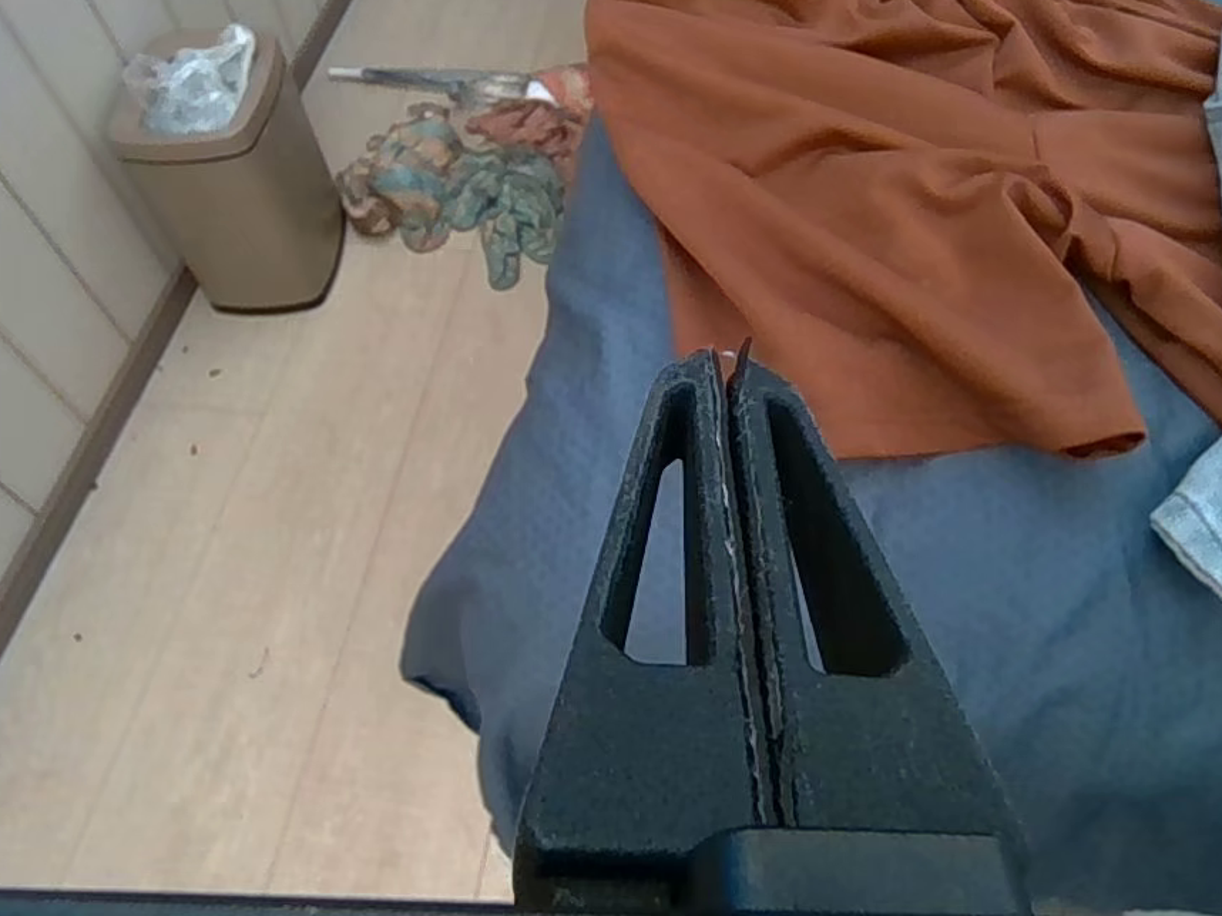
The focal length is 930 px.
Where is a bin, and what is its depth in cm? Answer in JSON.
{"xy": [237, 184], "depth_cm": 117.6}
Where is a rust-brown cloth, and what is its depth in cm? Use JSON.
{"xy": [907, 134], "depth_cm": 53.7}
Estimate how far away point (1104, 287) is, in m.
0.483
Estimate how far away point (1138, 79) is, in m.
0.568
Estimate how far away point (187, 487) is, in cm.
123.6
